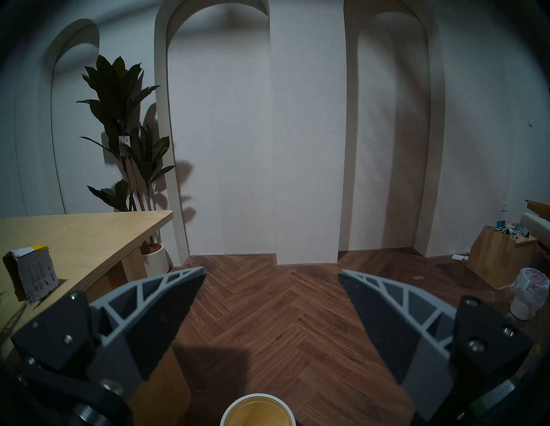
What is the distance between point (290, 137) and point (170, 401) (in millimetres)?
1473

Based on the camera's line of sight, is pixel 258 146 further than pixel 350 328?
Yes

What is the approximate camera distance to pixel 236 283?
1.45 metres

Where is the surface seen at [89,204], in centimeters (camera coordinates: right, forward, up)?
(-169.9, 172.9, 8.2)

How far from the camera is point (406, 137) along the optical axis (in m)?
1.57

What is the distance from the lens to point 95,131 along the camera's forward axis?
153.9 centimetres

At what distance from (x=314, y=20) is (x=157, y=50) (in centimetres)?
109.1

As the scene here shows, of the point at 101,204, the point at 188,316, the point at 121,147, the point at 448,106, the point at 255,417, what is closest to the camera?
the point at 255,417

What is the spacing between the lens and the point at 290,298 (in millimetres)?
1282

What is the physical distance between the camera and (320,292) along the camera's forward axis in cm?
132.6

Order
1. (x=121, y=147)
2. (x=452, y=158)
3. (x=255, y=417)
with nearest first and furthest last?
(x=255, y=417)
(x=121, y=147)
(x=452, y=158)

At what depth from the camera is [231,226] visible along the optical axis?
1793 millimetres

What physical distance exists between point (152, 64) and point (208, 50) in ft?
1.40

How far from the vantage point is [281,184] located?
148.6 centimetres

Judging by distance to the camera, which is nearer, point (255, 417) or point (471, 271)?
point (255, 417)

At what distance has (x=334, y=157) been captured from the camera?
1.43 m

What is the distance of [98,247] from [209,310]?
0.99m

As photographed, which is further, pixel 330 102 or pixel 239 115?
pixel 239 115

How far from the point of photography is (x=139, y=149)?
1.32 meters

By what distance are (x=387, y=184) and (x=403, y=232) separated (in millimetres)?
485

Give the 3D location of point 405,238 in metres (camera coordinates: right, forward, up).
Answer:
(1.217, 1.816, -0.229)

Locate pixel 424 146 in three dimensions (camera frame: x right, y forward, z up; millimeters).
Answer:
(1262, 1581, 557)

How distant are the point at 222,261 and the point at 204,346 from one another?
0.83m
